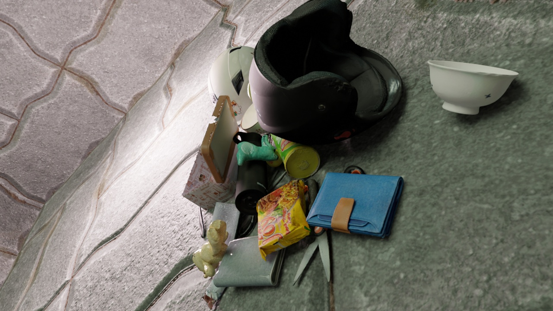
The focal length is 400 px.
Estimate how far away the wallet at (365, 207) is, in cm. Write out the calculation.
Edges: (312, 205), (397, 205)
True span parallel to the image plane ≈ 13.2 cm
Span in pixels = 397 - 312 = 85 px
Distance = focal length · true span / span in pixels = 400 · 13.2 / 85 = 62.1 cm
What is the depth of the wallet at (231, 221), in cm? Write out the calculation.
Edges: (234, 204), (225, 243)
True span parallel to the image plane ≈ 8.9 cm
Span in pixels = √((234 - 225)² + (243 - 204)²) = 40 px
Distance = focal length · true span / span in pixels = 400 · 8.9 / 40 = 89.0 cm
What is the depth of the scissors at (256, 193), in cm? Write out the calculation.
Edges: (255, 161), (246, 236)
True span parallel to the image plane ≈ 16.5 cm
Span in pixels = √((255 - 246)² + (236 - 161)²) = 76 px
Distance = focal length · true span / span in pixels = 400 · 16.5 / 76 = 86.8 cm
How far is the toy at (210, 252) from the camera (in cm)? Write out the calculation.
Edges: (225, 221), (200, 271)
True span parallel to the image plane ≈ 10.9 cm
Span in pixels = √((225 - 200)² + (271 - 221)²) = 56 px
Distance = focal length · true span / span in pixels = 400 · 10.9 / 56 = 77.9 cm
